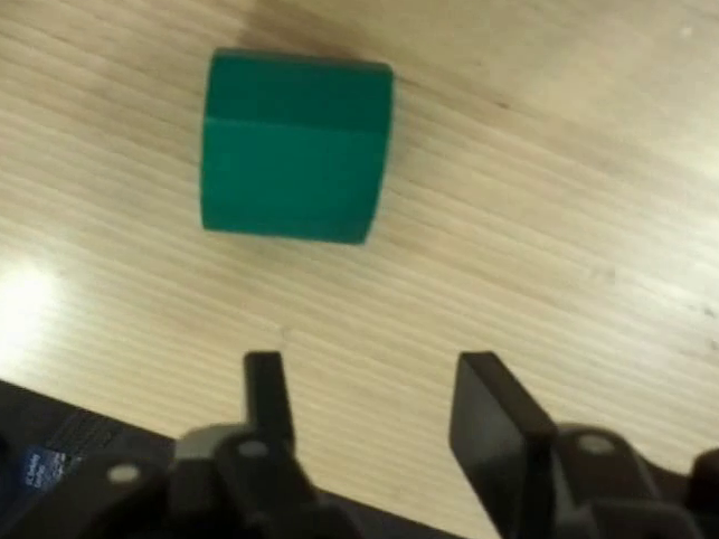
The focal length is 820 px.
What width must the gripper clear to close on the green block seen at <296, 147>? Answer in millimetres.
37 millimetres
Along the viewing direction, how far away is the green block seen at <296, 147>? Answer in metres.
0.16 metres
